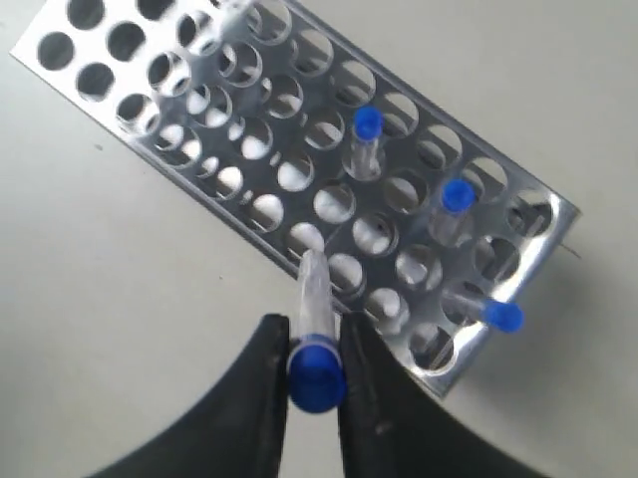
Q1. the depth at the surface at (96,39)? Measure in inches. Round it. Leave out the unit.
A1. 10

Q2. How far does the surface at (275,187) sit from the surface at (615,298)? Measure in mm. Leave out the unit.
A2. 230

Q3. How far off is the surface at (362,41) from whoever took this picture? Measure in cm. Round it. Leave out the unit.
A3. 33

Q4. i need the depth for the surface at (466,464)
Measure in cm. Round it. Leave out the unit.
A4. 6

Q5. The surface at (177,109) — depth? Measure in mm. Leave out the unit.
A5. 249

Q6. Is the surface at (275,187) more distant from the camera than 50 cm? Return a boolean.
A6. false

